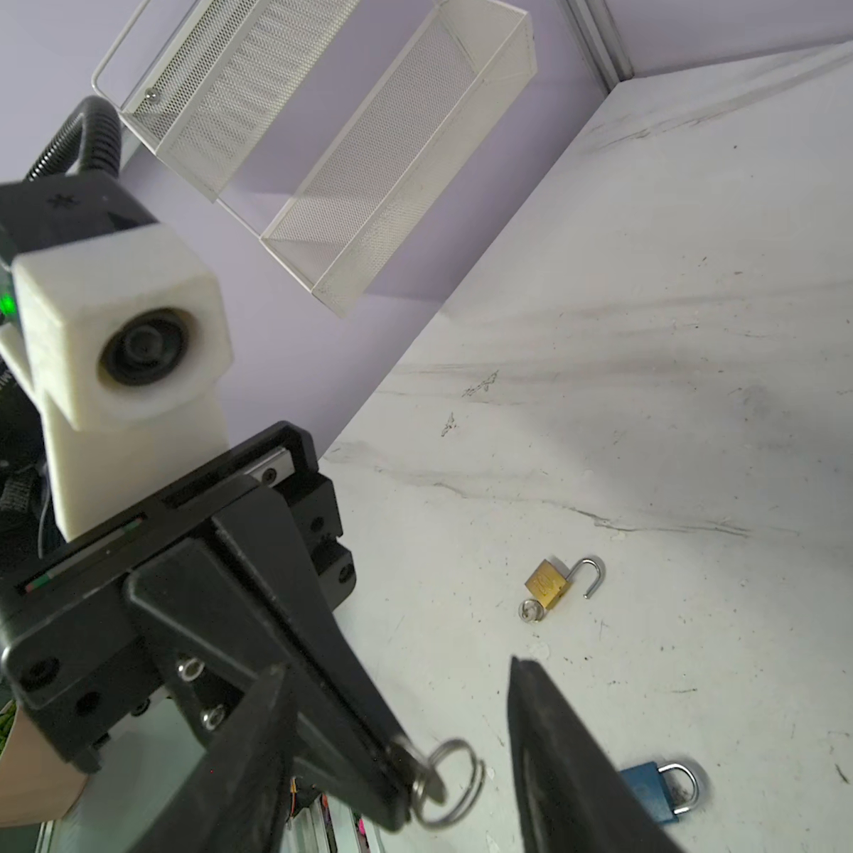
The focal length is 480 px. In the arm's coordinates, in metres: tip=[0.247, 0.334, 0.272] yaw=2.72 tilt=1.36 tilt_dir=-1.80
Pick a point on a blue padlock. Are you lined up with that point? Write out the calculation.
Blue padlock: pixel (647, 777)
Going straight down, the gripper lands at: (743, 838)
Gap right in the image ≈ -0.032 m
Gap up in the image ≈ 0.026 m
Image right, in the arm's axes = (cos(yaw), sin(yaw)) = (cos(2.72), sin(2.72)) = (-0.912, 0.409)
Image up, in the arm's axes = (-sin(yaw), cos(yaw)) = (-0.409, -0.912)
Move = gap right × image right + gap up × image up = -0.032 × (-0.912, 0.409) + 0.026 × (-0.409, -0.912) = (0.019, -0.037) m
New position = tip + move = (0.247, 0.334) + (0.019, -0.037) = (0.266, 0.297) m
Length of the move = √(0.019² + (-0.037)²) = 0.042 m
Lined up (within 0.02 m)? 0.042 ≥ 0.02, so no
